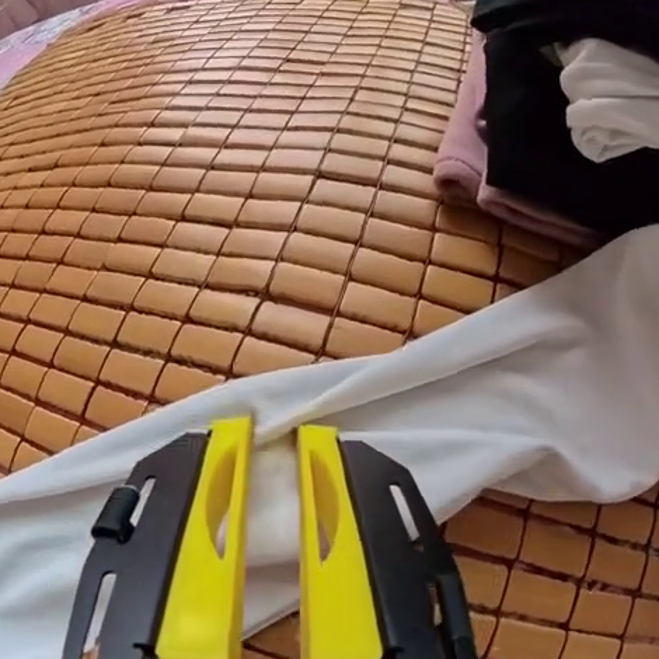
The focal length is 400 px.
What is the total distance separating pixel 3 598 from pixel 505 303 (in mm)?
365

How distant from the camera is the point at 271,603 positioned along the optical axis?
0.515 ft

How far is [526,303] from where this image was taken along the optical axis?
0.229 meters

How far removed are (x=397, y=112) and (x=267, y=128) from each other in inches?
4.40

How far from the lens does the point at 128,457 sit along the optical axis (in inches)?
7.57

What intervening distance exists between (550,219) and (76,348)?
1.063ft

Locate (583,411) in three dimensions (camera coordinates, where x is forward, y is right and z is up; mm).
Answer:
(201, 149, -39)

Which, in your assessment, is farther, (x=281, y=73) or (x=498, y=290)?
(x=281, y=73)

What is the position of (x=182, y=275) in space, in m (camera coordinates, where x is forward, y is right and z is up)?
(0.256, -0.097, 0.039)

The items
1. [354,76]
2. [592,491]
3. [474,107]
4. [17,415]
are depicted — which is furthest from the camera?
[354,76]

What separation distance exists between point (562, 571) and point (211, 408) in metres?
0.214

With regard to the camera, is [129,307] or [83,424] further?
[129,307]

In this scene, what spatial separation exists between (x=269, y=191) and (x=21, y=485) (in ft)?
0.864

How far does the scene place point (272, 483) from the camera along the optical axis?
185 millimetres

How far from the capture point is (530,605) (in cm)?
15.9

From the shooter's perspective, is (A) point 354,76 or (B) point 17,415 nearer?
(B) point 17,415

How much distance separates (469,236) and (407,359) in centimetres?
10.9

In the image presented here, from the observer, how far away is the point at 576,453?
0.622ft

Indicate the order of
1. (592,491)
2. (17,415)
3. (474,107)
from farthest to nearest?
1. (474,107)
2. (17,415)
3. (592,491)

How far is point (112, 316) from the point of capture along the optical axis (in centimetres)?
24.5

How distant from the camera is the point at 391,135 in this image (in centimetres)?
31.0

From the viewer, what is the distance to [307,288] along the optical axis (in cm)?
24.5

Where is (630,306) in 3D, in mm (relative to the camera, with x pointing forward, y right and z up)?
(222, 196, 25)
